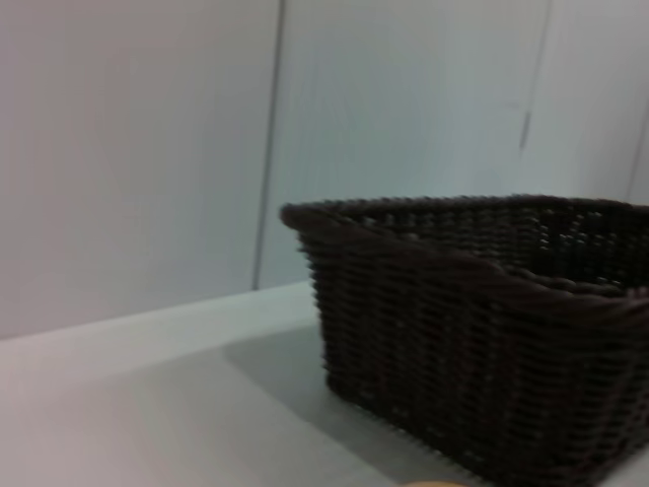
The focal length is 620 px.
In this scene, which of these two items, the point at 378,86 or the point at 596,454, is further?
the point at 378,86

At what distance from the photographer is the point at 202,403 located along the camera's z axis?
407 mm

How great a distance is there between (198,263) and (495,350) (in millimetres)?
294

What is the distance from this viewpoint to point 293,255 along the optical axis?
0.614 m

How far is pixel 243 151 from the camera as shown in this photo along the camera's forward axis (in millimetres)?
535

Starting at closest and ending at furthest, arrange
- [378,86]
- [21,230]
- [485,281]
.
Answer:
[485,281]
[21,230]
[378,86]

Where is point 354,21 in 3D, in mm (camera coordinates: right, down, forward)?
(33, -202, 558)

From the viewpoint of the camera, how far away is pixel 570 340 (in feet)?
0.995

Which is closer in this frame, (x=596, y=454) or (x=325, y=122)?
(x=596, y=454)

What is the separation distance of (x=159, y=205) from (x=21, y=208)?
10.3 cm

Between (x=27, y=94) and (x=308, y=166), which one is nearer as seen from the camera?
(x=27, y=94)

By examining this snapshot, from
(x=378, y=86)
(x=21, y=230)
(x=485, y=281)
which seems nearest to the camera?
(x=485, y=281)

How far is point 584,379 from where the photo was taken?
0.314 meters

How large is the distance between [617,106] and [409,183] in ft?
1.406

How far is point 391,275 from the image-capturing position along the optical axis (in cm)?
36.0

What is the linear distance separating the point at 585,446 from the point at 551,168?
576 millimetres

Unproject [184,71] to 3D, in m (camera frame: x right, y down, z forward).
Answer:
(-0.103, -0.135, 0.479)

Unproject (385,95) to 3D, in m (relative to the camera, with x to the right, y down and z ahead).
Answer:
(0.067, -0.148, 0.611)

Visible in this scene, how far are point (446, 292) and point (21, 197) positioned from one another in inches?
11.67

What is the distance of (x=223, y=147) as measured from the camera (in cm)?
52.1

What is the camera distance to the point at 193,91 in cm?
48.8

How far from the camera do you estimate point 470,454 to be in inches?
14.50

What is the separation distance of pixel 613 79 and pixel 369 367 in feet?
2.222
